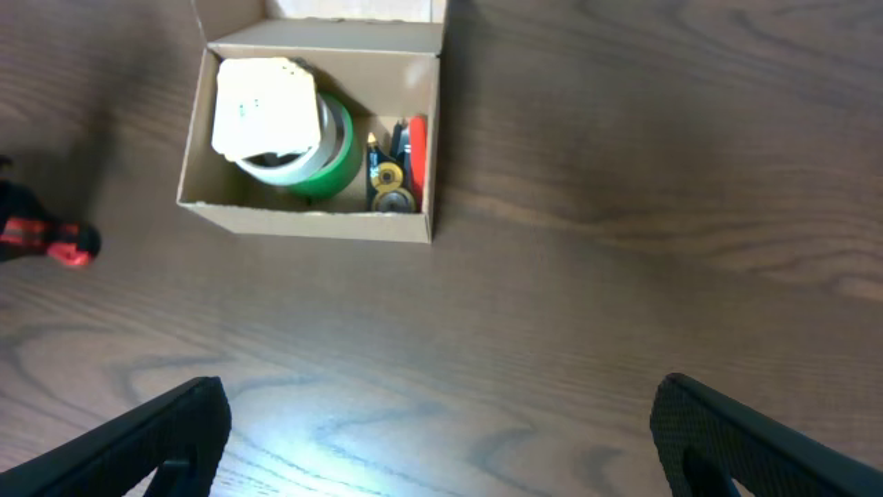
Does moving the tape roll near <290, 173> to the image centre require increasing its x-coordinate?
Options: no | yes
yes
If a wipe transition reveals the image starting from the right edge, is the gripper revealed after or before the green roll near <326, 184>?
Options: after | before
before
Should a rope on the tape roll near <290, 173> be pulled leftwards to centre it in the frame?
Options: yes | no
no
In the camera image, if the gripper moves a little to the left, is it moving toward or away from the green roll near <326, 184>?
Options: away from | toward
toward
